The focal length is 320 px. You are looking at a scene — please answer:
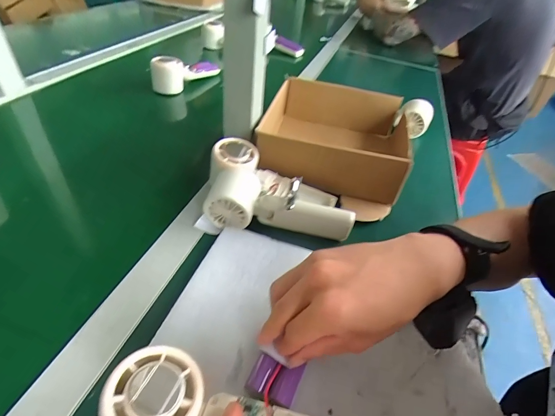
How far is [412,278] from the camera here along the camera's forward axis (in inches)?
8.56

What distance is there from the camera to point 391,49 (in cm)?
107.4

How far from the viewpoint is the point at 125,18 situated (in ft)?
4.54

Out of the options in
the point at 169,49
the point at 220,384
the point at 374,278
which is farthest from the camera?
the point at 169,49

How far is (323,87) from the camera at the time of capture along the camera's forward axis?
1.802 feet

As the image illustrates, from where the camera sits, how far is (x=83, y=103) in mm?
711

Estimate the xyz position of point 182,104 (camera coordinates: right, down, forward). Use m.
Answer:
(-0.198, -0.216, 0.669)

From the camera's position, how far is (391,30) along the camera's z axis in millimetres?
1152

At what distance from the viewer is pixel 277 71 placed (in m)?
0.94

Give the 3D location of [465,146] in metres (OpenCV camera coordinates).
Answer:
(0.759, -0.248, 1.297)

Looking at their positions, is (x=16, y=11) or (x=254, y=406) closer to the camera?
(x=254, y=406)

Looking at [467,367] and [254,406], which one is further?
[467,367]

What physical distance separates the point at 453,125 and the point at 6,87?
1.32 metres

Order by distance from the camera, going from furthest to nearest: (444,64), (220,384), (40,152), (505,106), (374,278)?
(444,64) > (505,106) > (40,152) > (220,384) > (374,278)

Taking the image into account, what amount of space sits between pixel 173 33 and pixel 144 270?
0.77 m

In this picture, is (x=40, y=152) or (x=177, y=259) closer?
(x=177, y=259)

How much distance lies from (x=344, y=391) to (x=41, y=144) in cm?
68.9

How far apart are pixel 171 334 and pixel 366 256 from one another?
175mm

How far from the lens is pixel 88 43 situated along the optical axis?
4.624ft

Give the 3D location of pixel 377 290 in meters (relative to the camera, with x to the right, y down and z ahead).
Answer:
(0.063, 0.052, 0.202)

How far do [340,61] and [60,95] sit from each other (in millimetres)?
744

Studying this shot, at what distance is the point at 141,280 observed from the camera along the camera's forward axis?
0.32 meters

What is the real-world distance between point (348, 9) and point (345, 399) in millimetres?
1785
